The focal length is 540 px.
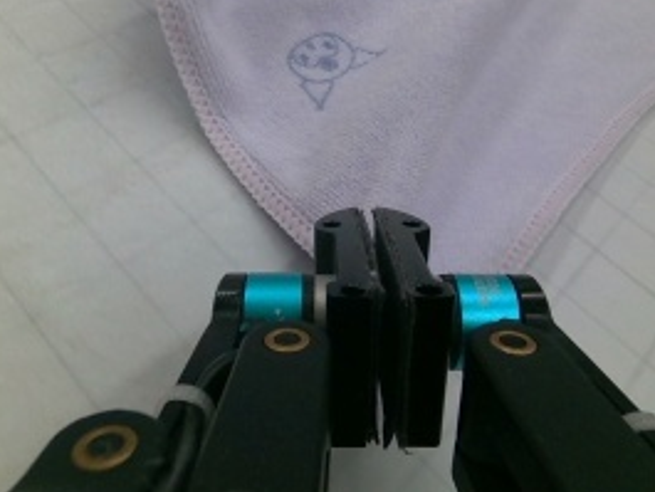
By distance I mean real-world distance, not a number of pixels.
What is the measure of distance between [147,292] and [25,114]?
62 mm

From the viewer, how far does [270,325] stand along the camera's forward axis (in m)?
0.073

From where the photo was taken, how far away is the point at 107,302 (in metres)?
0.112

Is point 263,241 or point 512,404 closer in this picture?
point 512,404

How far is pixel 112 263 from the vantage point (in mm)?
117

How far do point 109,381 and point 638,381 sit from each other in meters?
0.118

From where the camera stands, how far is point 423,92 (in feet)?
0.518

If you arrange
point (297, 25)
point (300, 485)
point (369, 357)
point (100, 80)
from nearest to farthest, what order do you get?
point (300, 485) < point (369, 357) < point (100, 80) < point (297, 25)

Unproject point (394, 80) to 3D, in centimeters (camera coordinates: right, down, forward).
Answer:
(2.0, -4.9, 15.9)

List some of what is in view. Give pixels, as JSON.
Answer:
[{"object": "towel", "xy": [433, 82]}]

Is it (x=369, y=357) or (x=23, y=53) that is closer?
(x=369, y=357)

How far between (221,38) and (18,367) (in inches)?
3.91

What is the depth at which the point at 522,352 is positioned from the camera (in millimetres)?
70

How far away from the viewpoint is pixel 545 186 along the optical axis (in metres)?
0.158

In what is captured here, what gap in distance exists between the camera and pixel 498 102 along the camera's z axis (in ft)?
0.582

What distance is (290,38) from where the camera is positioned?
0.166 metres

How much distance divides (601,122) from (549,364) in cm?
14.3

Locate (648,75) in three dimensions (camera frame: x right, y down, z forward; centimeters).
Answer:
(12.2, -6.5, 20.4)
